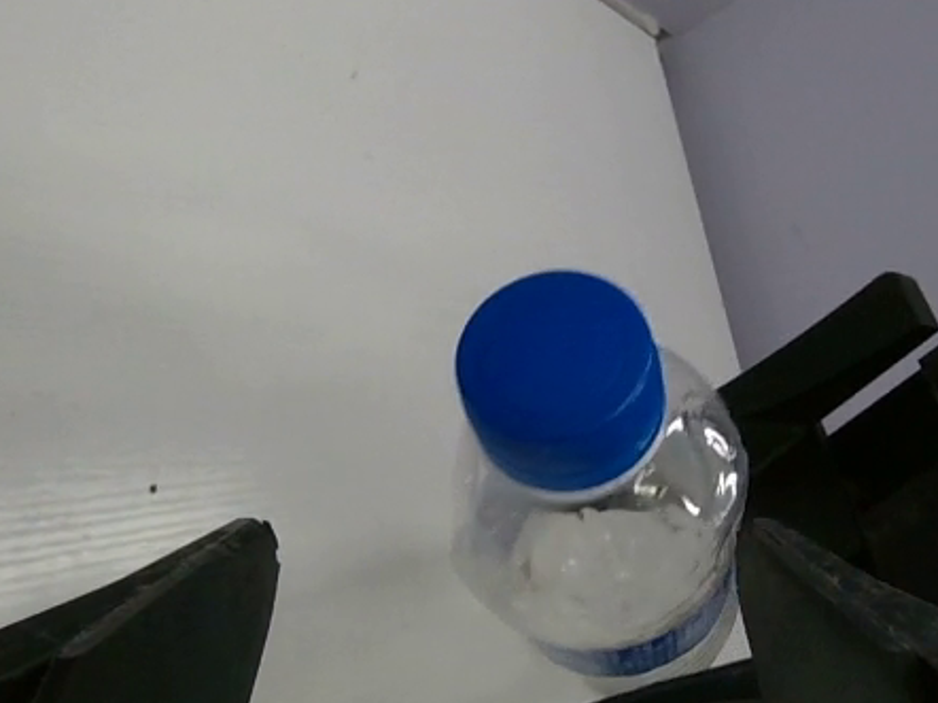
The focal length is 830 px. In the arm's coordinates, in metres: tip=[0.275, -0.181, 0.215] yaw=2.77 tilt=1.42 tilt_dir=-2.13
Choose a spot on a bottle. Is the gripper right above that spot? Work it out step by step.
Bottle: pixel (601, 459)
Going straight down, the gripper lands at: (506, 529)
Offset right in the image ≈ -0.018 m (measured parallel to the ground, though from here the point appears right of the landing spot)
Offset up in the image ≈ -0.002 m
Image right, in the arm's axes = (cos(yaw), sin(yaw)) = (cos(2.77), sin(2.77)) = (-0.932, 0.363)
Image up, in the arm's axes = (-sin(yaw), cos(yaw)) = (-0.363, -0.932)
Move = offset right × image right + offset up × image up = -0.018 × (-0.932, 0.363) + (-0.002) × (-0.363, -0.932) = (0.018, -0.005) m
New position = tip + move = (0.275, -0.181) + (0.018, -0.005) = (0.293, -0.186) m
Distance to move = √(0.018² + (-0.005)²) = 0.019 m
Lined up (within 0.02 m)? 0.019 < 0.02, so yes
